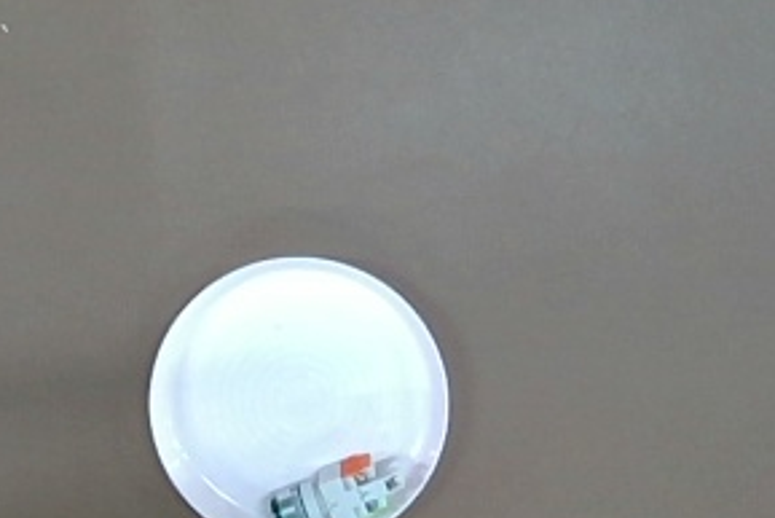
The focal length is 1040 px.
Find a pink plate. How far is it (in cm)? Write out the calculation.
Location: (250, 363)
Edges: (148, 405), (449, 405)
Span in the image = 449 − 148 = 301 px
Actual span ≈ 18.6 cm
Distance from the camera = focal length × actual span ÷ span in the image = 1040 × 18.6 ÷ 301 = 64.3 cm
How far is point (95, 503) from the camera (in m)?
0.670
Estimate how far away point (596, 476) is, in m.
0.661
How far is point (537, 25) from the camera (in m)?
0.624
